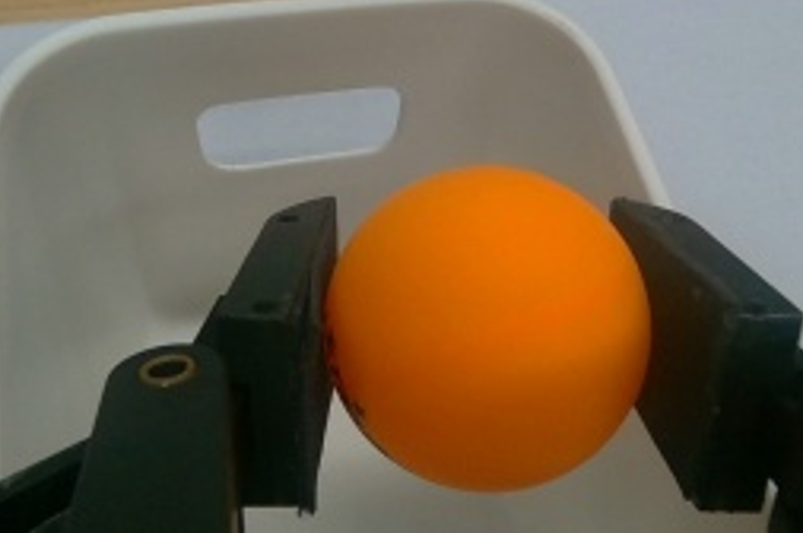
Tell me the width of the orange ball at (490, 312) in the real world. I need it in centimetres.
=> around 4.0 centimetres
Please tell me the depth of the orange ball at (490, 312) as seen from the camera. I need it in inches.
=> around 3.1 inches
